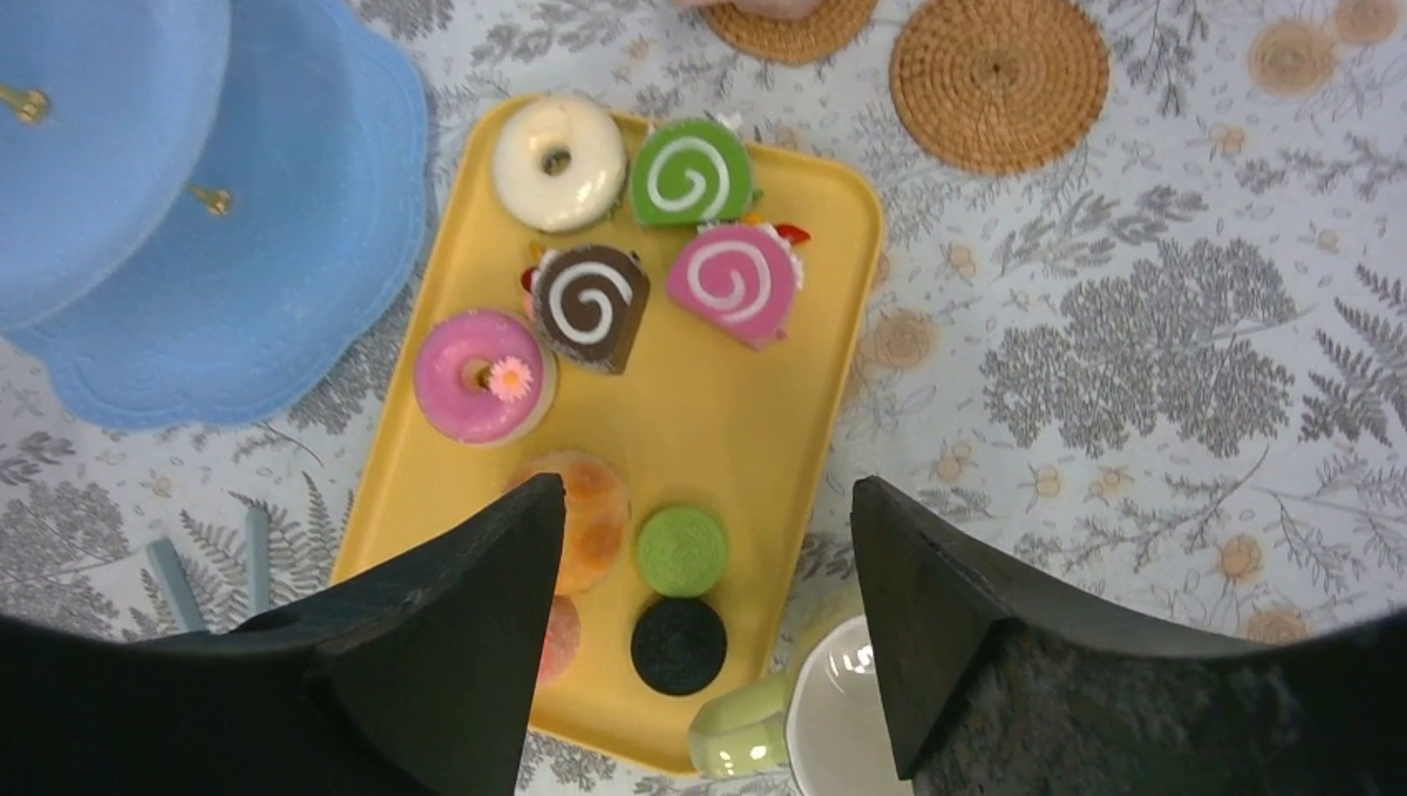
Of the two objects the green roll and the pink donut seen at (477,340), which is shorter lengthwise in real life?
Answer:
green roll
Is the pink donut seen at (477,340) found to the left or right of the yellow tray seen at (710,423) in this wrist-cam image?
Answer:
left
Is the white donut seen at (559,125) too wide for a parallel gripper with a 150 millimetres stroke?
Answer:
No
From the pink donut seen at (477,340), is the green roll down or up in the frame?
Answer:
down
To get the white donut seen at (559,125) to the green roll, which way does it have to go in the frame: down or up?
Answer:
down
